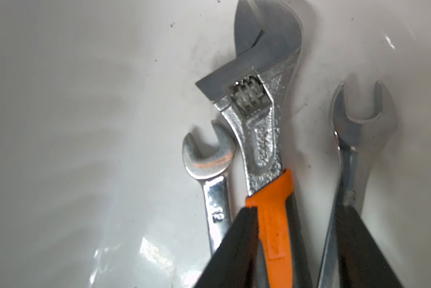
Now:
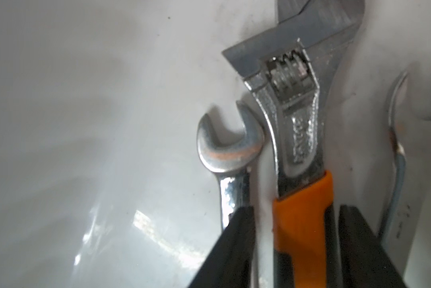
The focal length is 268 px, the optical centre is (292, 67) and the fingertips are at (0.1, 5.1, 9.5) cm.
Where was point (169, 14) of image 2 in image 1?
[156, 57]
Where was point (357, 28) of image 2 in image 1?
[298, 53]
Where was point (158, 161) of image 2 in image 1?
[153, 176]
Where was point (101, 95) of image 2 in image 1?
[106, 128]
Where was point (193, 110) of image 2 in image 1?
[178, 132]
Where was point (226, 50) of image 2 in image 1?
[199, 81]
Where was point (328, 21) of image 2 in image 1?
[275, 50]
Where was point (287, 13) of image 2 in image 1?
[243, 48]
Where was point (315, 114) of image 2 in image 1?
[271, 124]
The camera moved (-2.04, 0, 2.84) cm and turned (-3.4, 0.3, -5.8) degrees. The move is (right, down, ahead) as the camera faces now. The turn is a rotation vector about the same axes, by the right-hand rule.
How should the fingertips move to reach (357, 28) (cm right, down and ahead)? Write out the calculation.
Same point in image 1: (298, 53)
Lens distortion: small
Without the rotation = (298, 53) rotated by (3.4, -0.3, 5.8) degrees = (299, 38)
Shift in x = 299 − 357 = -58 px
Pixels from centre = 299 − 292 = 7 px
Depth = (focal length × move right − pixels from centre × move ahead) / shift = (268 × (-2.04) − 7 × 2.84) / (-58) = (-546.72 − 19.88) / (-58) = -566.6 / (-58) = 9.8 cm
Right of the camera = (x − centre x) × depth / focal length = (357 − 292) × 9.8 / 268 = 2.4 cm
Down from the camera = (y − centre y) × depth / focal length = (28 − 67) × 9.8 / 268 = -1.4 cm
From the fingertips = (right, down, depth) − fingertips = (2.4, -1.4, 9.8) − (0.1, 5.1, 9.5) = (2.3, -6.5, 0.3) cm
Between the fingers? no
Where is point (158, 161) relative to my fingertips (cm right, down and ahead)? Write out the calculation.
Same point in image 1: (153, 176)
Lens distortion: small, but non-square pixels can throw off triangulation
Depth ≈ 10.8 cm
Right of the camera ≈ -5.4 cm
Down from the camera ≈ 3.5 cm
From the fingertips = (right, down, depth) − fingertips = (-5.4, 3.5, 10.8) − (0.1, 5.1, 9.5) = (-5.5, -1.6, 1.3) cm
Between the fingers? no
